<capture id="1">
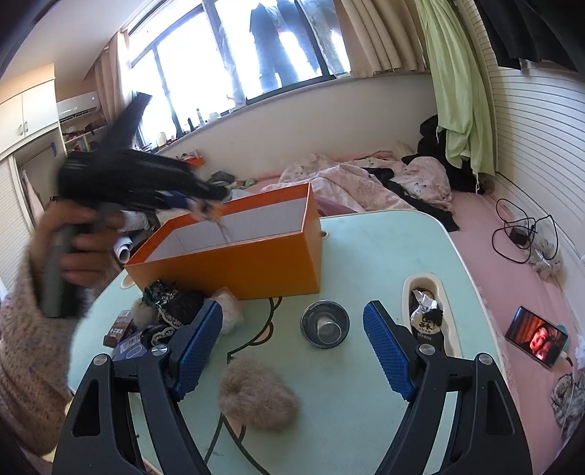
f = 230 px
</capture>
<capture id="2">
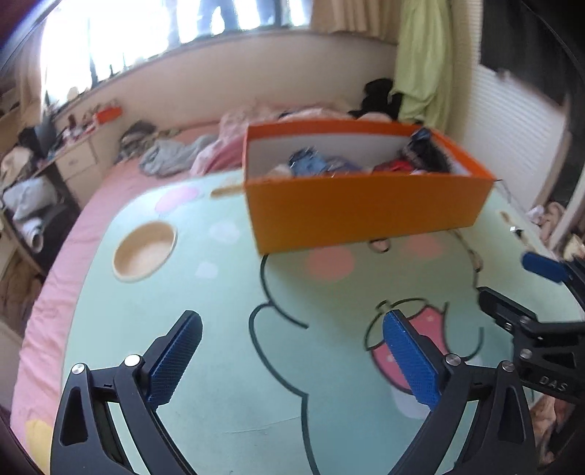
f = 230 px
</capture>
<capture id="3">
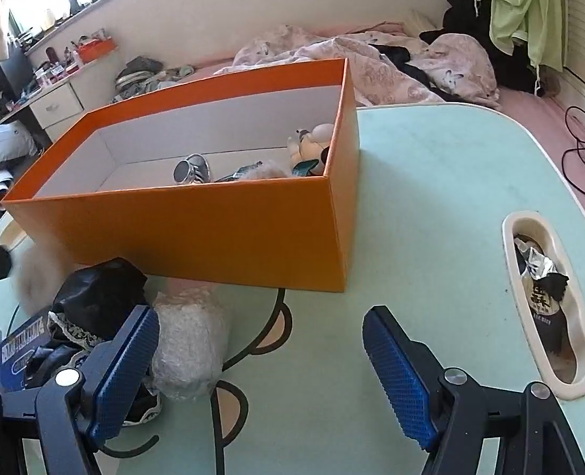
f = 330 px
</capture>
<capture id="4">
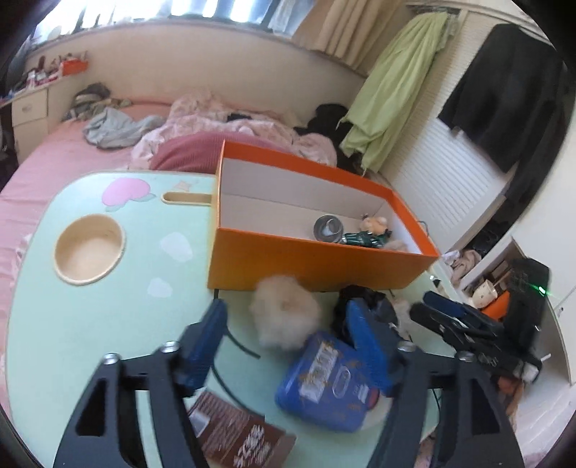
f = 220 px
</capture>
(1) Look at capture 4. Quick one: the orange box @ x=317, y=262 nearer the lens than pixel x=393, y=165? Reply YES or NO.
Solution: YES
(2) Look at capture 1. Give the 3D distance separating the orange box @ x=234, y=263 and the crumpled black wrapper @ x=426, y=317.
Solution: 170mm
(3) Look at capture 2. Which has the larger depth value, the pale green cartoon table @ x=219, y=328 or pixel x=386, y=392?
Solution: The more distant is the pale green cartoon table @ x=219, y=328.
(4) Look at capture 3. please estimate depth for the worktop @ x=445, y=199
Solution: Around 175mm.
